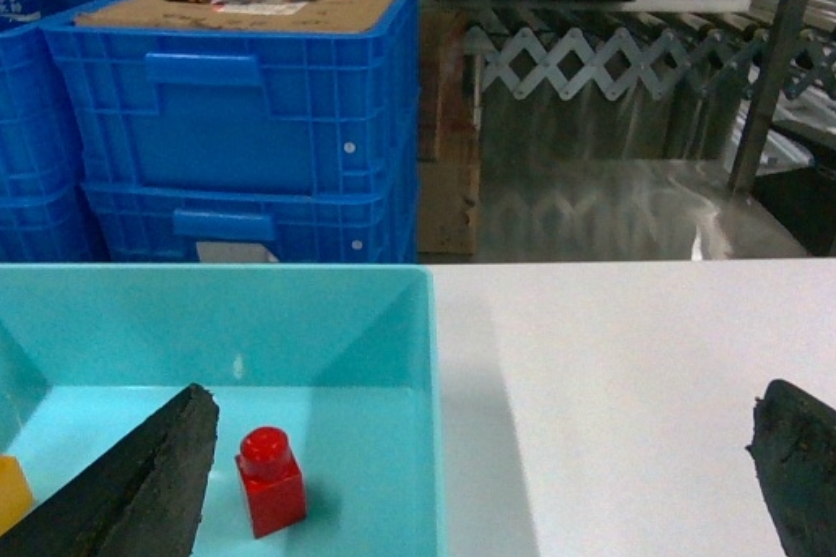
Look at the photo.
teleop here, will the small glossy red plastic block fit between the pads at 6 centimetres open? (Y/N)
Y
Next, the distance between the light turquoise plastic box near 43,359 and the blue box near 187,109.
around 26.8 centimetres
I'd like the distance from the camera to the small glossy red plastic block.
around 35.3 centimetres
